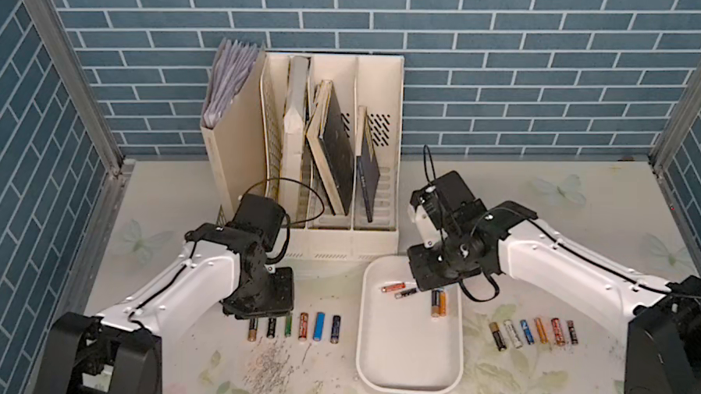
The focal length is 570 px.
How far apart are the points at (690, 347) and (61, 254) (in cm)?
102.5
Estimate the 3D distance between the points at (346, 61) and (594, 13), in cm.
44.5
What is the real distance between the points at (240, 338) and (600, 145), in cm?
85.3
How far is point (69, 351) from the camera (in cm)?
47.7
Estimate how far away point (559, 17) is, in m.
1.02
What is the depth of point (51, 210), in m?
1.04
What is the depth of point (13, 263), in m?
0.92
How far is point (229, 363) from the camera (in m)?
0.94
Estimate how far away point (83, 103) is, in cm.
112.9
